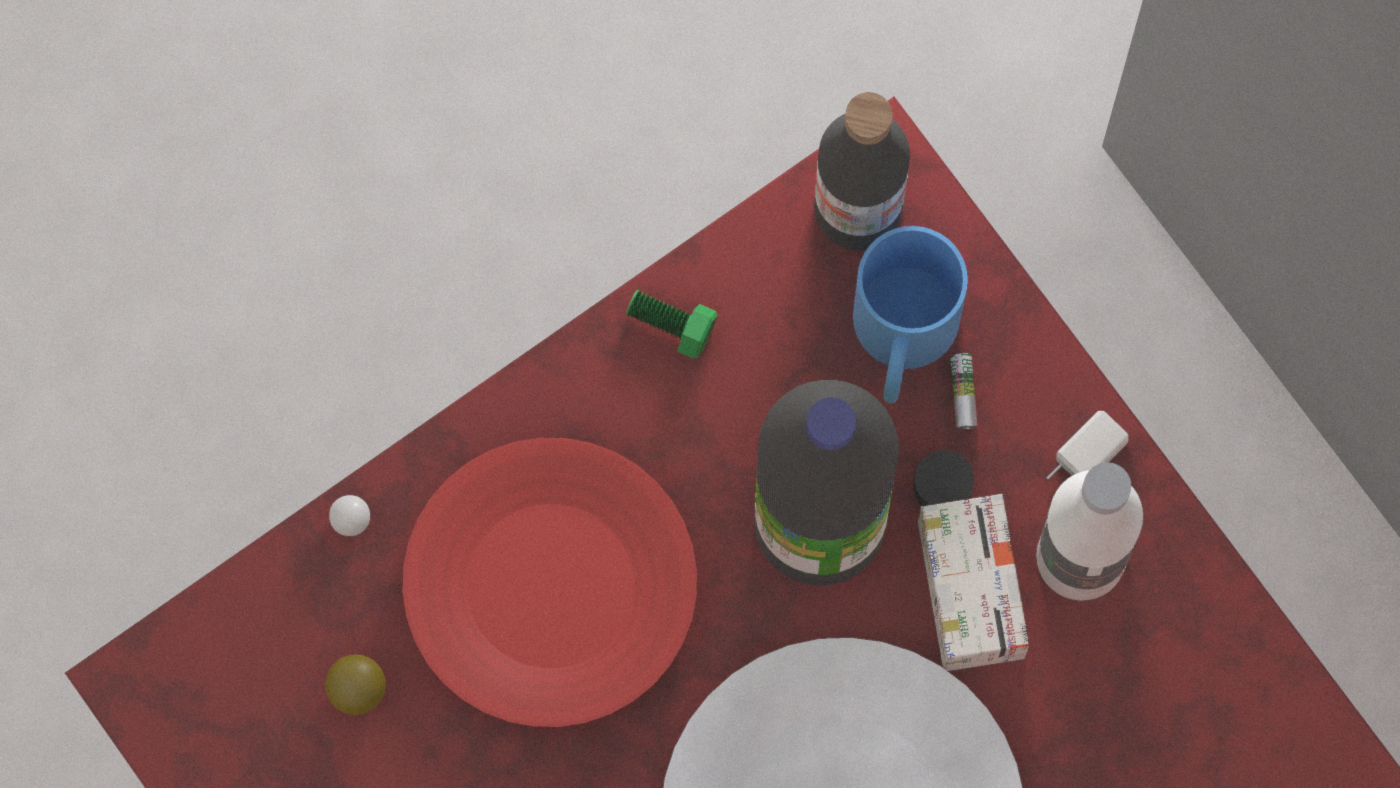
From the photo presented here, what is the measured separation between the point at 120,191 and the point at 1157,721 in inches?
46.02

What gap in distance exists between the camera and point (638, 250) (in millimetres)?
4271

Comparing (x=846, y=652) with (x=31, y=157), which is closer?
(x=846, y=652)

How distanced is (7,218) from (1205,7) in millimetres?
1070

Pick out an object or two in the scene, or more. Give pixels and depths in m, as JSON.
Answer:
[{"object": "battery", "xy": [963, 391], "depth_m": 3.531}]

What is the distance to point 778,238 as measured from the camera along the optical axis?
11.710ft

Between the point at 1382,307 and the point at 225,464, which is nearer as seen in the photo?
the point at 1382,307

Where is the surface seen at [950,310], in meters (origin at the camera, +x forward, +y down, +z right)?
(3.554, -0.056, 0.169)

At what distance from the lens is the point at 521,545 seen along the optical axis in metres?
3.52

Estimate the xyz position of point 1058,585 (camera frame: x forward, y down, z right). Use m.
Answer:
(3.491, 0.127, 0.238)

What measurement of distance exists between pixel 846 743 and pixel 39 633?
0.95 meters

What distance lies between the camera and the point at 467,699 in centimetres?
347.9

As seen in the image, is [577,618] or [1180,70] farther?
[1180,70]

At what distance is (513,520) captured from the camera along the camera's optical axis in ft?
11.55

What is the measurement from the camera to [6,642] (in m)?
4.20

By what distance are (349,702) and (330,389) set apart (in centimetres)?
81.1

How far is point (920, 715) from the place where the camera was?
11.439ft

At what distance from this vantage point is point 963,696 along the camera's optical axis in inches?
136.98
